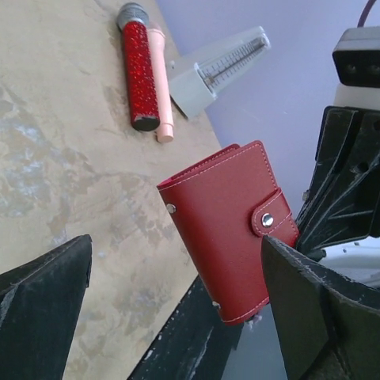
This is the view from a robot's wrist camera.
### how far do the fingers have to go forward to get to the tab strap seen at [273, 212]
0.051 m in the pointing direction.

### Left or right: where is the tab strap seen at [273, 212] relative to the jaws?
Right, that's it.

